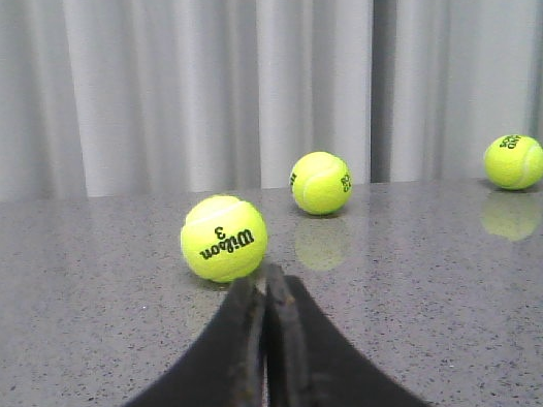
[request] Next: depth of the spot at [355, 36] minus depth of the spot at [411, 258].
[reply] It's 20.1cm farther away.
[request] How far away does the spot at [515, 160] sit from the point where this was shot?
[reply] The spot at [515, 160] sits about 59.2cm away.
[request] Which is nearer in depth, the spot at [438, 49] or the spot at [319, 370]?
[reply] That would be the spot at [319, 370].
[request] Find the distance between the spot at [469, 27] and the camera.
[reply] About 65.9cm from the camera.
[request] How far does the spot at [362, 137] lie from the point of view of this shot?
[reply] That's 67.4cm.
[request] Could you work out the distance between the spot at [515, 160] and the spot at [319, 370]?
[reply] Close to 58.8cm.
